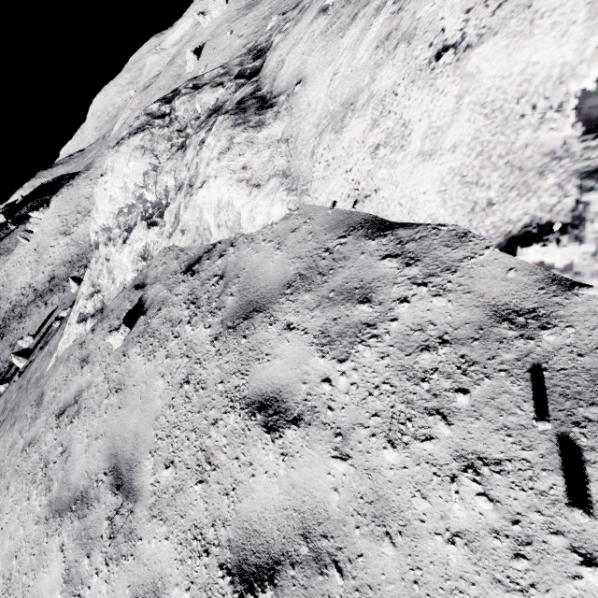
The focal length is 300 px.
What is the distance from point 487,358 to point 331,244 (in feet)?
5.61

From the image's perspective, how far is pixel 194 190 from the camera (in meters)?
5.55

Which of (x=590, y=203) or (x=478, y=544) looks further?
(x=590, y=203)

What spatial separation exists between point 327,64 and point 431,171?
106 inches

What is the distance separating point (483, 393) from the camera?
1.67 meters

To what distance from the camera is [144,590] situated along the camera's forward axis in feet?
8.67

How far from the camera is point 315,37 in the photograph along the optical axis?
4.59 metres

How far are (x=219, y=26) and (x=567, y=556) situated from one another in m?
77.3

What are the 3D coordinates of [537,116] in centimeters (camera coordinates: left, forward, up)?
(-153, 191, 117)

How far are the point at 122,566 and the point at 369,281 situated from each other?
3.64 metres

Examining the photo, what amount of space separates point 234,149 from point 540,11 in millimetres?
3827

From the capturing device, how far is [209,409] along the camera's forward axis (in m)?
3.07

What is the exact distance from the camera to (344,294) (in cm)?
258

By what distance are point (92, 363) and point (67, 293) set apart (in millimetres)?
36737

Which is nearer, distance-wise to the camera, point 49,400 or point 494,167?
point 494,167

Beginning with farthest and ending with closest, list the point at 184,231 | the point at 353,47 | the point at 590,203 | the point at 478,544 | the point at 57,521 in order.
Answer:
the point at 184,231 > the point at 57,521 > the point at 353,47 > the point at 590,203 > the point at 478,544

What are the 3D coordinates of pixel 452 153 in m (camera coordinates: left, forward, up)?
(-1.17, 2.28, 1.11)

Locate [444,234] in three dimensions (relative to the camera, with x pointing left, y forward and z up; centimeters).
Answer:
(-109, 225, 49)

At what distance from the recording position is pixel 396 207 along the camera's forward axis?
2604 millimetres

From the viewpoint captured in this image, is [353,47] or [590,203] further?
[353,47]

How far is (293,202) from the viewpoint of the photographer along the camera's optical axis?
3738mm

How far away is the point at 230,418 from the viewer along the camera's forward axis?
2.84 metres

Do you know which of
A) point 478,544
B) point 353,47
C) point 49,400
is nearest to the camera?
point 478,544
